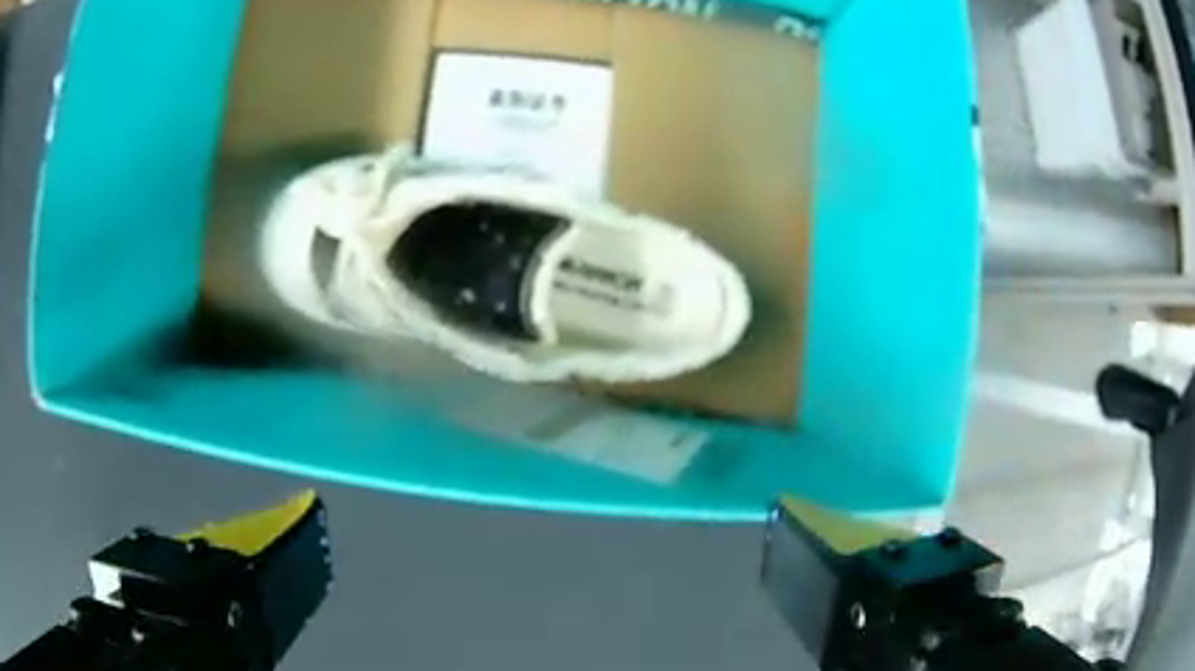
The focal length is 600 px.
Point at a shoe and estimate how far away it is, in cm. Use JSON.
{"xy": [534, 280], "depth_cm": 28.3}
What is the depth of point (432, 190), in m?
0.257
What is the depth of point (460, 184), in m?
0.253
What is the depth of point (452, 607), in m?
0.348
